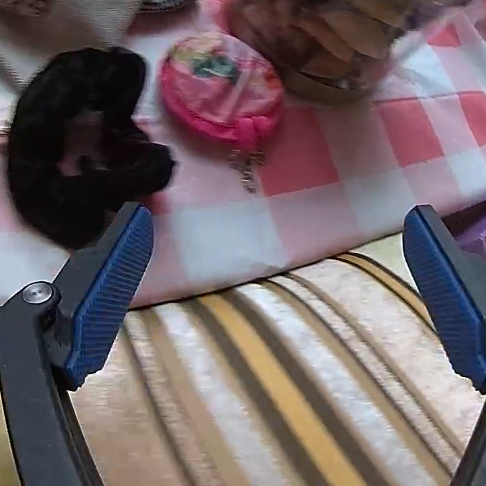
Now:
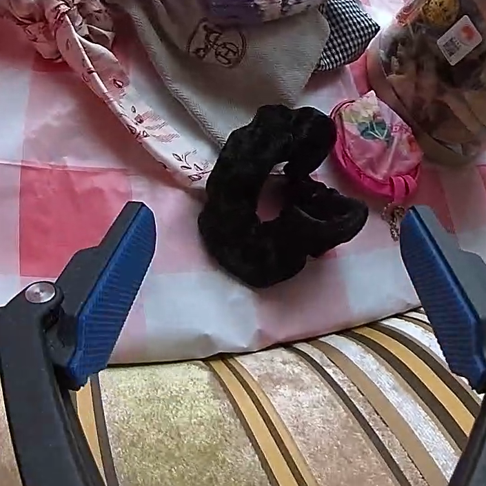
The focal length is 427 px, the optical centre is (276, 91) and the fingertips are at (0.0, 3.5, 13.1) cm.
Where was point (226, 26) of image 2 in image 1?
out of view
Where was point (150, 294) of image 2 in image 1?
out of view
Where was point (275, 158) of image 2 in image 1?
[67, 104]
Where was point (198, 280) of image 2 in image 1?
[9, 240]
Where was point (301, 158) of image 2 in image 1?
[109, 104]
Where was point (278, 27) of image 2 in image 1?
out of view
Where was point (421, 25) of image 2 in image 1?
out of view
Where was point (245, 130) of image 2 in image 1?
[36, 78]
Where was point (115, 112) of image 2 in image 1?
out of view
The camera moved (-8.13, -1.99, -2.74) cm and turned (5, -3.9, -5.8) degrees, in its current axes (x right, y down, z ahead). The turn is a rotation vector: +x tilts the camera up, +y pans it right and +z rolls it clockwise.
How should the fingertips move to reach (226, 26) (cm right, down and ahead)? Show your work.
In image 1: out of view, so can't triangulate
Depth by eye ≈ 23.4 cm
Right of the camera = (x - centre x) * depth / focal length = (226 - 276) * 23.4 / 427 = -2.7 cm
Down from the camera = (y - centre y) * depth / focal length = (26 - 91) * 23.4 / 427 = -3.6 cm
Offset = (right, down, depth) - fingertips = (-2.7, -3.6, 23.4) - (0.0, 3.5, 13.1) = (-2.7, -7.1, 10.3) cm
If I closed now, would that point be between the fingertips? no
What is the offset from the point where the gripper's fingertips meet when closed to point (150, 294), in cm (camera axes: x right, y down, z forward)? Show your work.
In image 1: out of view, so can't triangulate
Depth by eye ≈ 17.3 cm
Right of the camera ≈ -5.7 cm
Down from the camera ≈ 9.2 cm
Offset = (right, down, depth) - fingertips = (-5.7, 9.2, 17.3) - (0.0, 3.5, 13.1) = (-5.7, 5.7, 4.2) cm
If I closed now, would that point be between the fingertips? no
